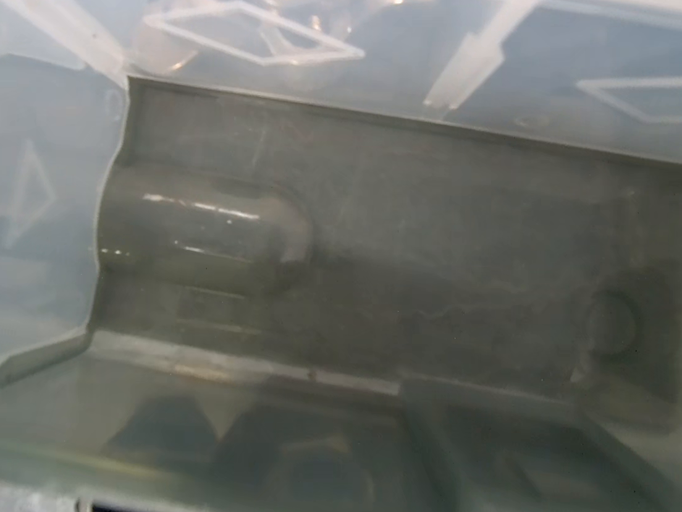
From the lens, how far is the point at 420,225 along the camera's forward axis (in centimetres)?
9.9

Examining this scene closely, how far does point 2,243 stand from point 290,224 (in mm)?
54

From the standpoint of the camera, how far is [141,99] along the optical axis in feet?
0.31

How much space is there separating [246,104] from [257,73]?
1.5 centimetres

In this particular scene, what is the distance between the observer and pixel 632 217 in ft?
0.32

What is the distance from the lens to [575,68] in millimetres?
61

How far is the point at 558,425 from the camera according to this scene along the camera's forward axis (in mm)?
97

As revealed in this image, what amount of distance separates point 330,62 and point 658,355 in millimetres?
95

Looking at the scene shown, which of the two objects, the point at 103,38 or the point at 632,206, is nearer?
the point at 103,38

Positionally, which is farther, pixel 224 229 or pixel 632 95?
pixel 224 229

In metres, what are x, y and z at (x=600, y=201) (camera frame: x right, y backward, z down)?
(0.060, -0.098, -0.012)

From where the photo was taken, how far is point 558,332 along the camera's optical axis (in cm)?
10.0

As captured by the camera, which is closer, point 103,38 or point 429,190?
point 103,38

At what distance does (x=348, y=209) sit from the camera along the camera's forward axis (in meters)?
0.10

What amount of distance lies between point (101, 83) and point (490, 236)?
9.2 cm

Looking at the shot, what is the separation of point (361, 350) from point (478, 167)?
0.05 meters

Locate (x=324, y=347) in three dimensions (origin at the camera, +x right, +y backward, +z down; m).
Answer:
(-0.004, -0.100, 0.019)

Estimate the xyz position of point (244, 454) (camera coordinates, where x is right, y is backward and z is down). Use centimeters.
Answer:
(-1.5, -6.7, 2.8)

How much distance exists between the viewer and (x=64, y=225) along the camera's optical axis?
82mm

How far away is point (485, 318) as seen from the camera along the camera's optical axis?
0.328 feet

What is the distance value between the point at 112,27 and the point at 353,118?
52 millimetres
